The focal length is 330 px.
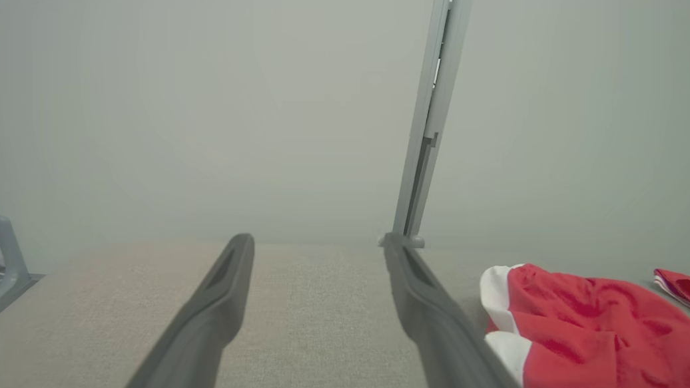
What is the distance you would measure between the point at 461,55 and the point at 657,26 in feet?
1.376

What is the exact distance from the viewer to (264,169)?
2.417 ft

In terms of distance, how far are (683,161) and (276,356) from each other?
1065 millimetres

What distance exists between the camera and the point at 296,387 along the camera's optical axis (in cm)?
23.8

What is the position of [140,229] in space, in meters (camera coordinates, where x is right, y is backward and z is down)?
(-0.496, -0.757, 0.087)

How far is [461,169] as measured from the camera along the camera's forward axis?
0.789 metres

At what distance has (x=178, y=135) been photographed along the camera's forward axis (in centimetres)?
69.3

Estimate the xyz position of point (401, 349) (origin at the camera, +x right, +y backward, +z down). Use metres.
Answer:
(0.051, -0.287, 0.139)

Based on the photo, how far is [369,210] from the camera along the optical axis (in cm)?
79.6

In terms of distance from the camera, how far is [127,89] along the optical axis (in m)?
0.652

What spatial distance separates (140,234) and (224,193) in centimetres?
24.0

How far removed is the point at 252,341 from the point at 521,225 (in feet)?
2.568

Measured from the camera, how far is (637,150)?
31.63 inches

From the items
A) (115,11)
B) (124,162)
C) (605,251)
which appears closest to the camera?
(115,11)

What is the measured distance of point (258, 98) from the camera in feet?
2.249

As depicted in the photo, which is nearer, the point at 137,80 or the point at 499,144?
the point at 137,80

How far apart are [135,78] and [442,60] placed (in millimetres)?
625

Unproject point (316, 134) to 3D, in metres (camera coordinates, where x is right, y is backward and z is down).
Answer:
(-0.064, -0.722, -0.128)

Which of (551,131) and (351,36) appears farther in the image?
(551,131)

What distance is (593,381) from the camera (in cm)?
19.2

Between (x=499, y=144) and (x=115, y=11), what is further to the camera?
(x=499, y=144)

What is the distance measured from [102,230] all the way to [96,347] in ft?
2.038

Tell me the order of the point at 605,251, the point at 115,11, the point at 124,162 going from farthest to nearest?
the point at 605,251, the point at 124,162, the point at 115,11
